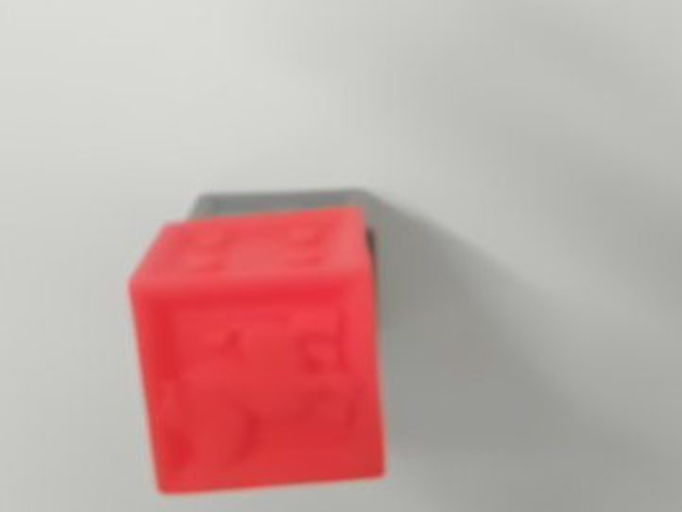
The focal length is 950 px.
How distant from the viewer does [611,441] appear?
33.5 cm

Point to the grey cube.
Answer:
[265, 203]

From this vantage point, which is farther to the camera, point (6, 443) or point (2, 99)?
point (6, 443)

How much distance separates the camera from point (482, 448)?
335 millimetres

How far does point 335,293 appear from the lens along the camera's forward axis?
21.0 centimetres

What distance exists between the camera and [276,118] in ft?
1.00

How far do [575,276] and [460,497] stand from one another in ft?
0.29

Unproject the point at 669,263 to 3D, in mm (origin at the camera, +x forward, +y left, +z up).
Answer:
(319, -108, -3)

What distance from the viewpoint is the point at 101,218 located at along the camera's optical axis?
1.024 feet

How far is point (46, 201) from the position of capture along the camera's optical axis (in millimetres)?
310

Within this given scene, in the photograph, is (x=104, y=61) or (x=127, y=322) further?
(x=127, y=322)

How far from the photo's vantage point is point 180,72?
0.30 meters

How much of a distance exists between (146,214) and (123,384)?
6.1 cm

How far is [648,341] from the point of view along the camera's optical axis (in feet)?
1.07

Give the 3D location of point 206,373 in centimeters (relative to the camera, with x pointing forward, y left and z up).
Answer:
(21.3, 3.0, -2.6)

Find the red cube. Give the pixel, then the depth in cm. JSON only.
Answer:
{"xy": [259, 354], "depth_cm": 21.3}

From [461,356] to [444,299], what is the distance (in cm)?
2.1

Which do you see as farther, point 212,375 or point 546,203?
point 546,203

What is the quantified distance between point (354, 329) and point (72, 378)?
15.1cm
